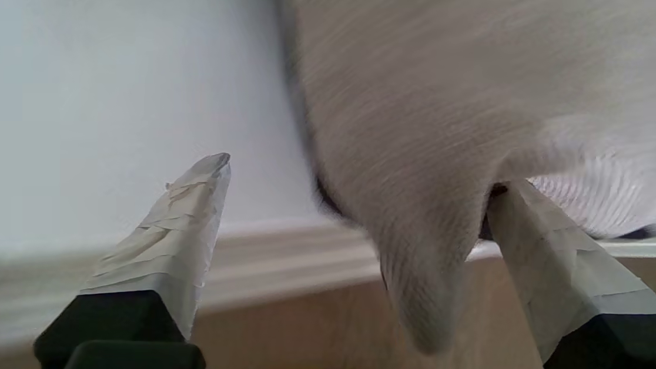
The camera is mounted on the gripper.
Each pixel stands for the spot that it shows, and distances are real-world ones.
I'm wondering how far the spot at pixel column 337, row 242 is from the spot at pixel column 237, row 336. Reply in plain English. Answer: Best guess: 242 millimetres.
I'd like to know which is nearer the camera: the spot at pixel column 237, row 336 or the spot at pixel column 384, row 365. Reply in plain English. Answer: The spot at pixel column 237, row 336, by the look of it.
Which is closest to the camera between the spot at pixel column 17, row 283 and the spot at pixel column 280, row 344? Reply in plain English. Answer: The spot at pixel column 17, row 283, by the look of it.
